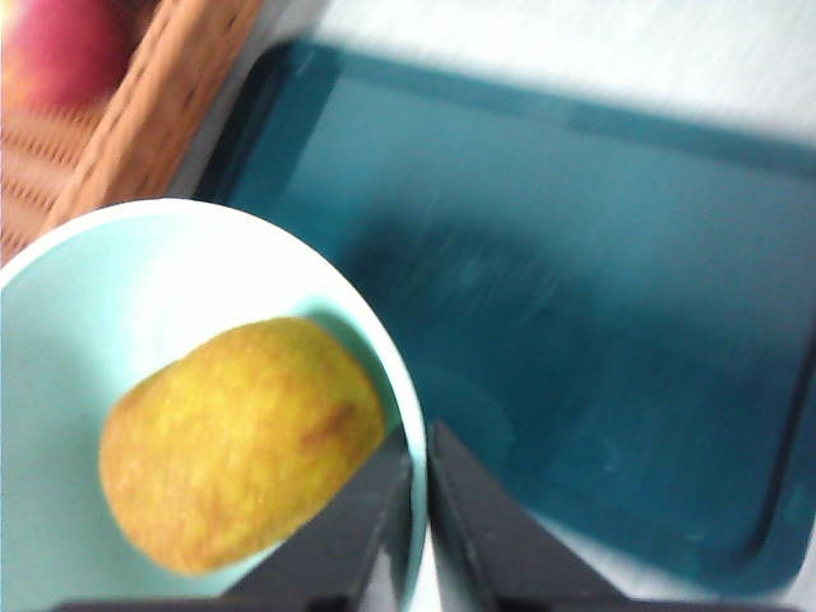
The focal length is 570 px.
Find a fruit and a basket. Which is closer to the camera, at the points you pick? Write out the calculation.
Fruit: at (233, 445), depth: about 12.1 cm
Basket: at (123, 166), depth: about 21.9 cm
Compare the depths: 12.1 < 21.9
Closer: fruit
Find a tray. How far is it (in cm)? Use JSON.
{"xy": [588, 277], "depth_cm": 22.1}
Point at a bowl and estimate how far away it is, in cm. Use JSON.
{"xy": [129, 286], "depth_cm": 14.3}
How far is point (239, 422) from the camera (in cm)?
12.2
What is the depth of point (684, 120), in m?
0.23
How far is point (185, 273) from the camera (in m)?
0.14
